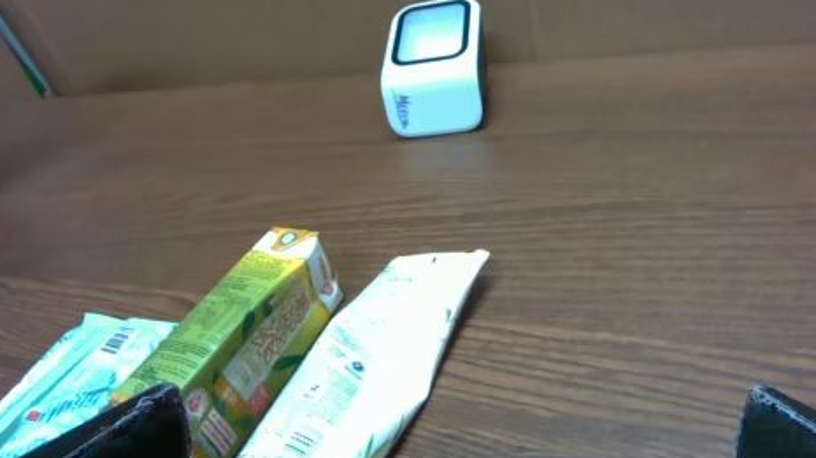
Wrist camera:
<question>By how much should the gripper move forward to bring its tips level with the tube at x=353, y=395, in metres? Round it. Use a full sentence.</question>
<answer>In the pointing direction, the distance still to close between the jaws and the tube at x=353, y=395 is 0.14 m.</answer>
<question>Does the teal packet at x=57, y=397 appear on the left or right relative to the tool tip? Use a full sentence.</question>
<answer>The side of the gripper that the teal packet at x=57, y=397 is on is the left.</answer>
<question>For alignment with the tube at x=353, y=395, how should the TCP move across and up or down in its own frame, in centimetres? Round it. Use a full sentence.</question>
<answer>Aligning the claw with the tube at x=353, y=395 in the gripper's own frame takes 5 cm to the left and 12 cm down.</answer>
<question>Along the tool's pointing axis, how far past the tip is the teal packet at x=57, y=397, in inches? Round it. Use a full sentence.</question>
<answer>The fingertips would draw even with the teal packet at x=57, y=397 after a forward move of 7 in.</answer>
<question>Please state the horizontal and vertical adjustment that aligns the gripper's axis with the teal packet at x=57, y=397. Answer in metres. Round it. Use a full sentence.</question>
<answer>To line the gripper up with the teal packet at x=57, y=397 in its own frame, it should move 0.23 m to the left and 0.16 m down.</answer>
